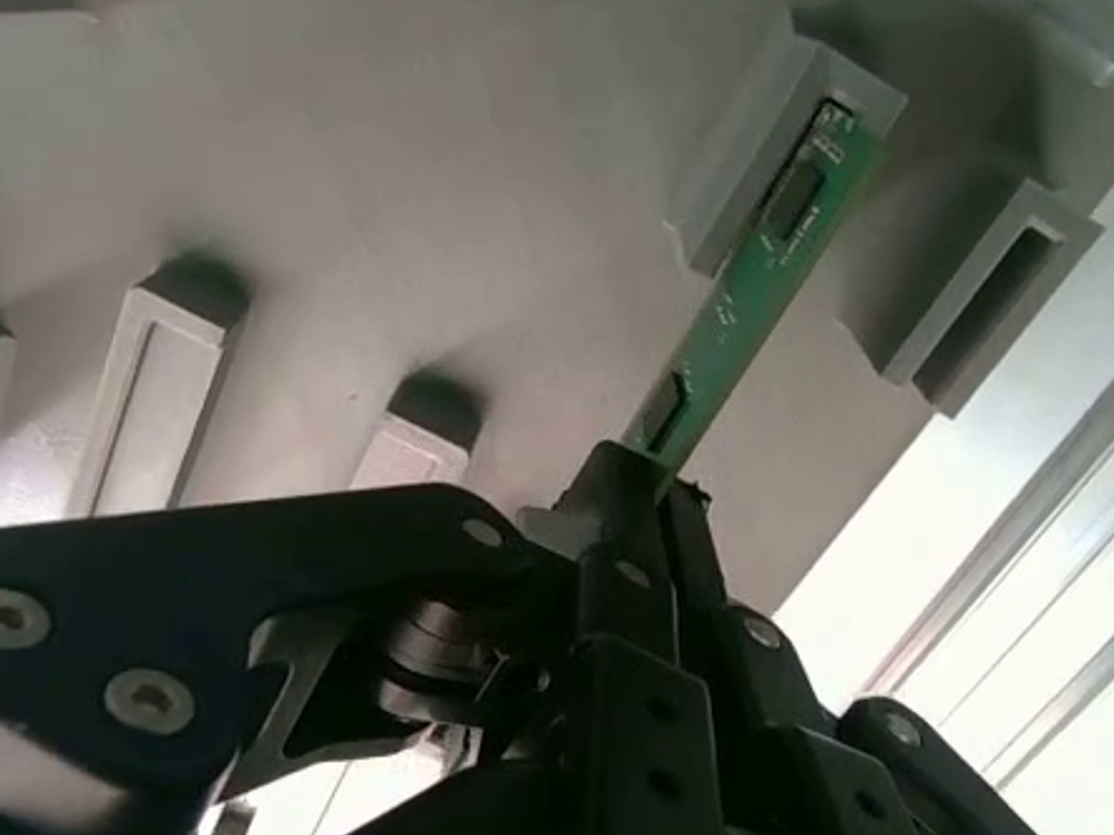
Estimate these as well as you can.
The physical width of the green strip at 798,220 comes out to 1.1 cm.
